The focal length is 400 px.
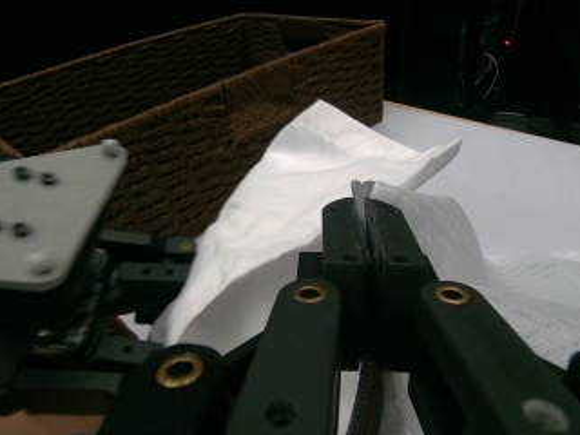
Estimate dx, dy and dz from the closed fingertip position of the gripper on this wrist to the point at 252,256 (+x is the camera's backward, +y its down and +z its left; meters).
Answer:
(-0.068, 0.011, 0.035)

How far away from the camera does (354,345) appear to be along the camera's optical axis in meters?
0.080

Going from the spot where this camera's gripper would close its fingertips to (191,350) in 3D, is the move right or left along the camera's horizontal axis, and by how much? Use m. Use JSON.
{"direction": "left", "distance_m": 0.034}

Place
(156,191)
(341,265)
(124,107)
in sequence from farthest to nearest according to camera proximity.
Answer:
(124,107), (156,191), (341,265)

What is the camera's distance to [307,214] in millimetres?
182

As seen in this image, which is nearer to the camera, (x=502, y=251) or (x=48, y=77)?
(x=502, y=251)

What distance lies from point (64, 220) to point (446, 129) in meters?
0.424

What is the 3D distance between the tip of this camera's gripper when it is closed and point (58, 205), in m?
0.099

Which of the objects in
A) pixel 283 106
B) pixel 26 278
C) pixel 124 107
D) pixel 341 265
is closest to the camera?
pixel 341 265

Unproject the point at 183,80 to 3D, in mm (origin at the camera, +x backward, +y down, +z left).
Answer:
(-571, -194, 149)

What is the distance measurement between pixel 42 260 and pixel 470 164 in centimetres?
37.5

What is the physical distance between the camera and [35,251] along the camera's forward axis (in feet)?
0.414

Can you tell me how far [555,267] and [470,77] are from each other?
5.485 ft

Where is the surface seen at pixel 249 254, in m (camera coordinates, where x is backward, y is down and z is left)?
(-0.180, 0.017, 0.018)

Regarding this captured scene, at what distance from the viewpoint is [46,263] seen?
12.4 centimetres

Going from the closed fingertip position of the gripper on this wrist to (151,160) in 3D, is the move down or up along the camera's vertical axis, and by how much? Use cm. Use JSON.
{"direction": "up", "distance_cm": 5.0}

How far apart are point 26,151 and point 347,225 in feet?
1.633

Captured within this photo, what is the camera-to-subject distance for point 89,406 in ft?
0.480

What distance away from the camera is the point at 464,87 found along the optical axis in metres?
1.656

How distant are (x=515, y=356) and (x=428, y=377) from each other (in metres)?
0.018

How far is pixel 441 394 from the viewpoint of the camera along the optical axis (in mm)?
62

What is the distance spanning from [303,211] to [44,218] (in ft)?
0.325

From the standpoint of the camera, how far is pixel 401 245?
0.084 metres

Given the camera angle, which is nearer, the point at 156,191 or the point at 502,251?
the point at 502,251

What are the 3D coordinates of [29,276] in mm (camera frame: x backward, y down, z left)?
(-122, 17, 76)

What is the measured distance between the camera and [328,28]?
48.4 cm

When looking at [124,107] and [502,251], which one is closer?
[502,251]
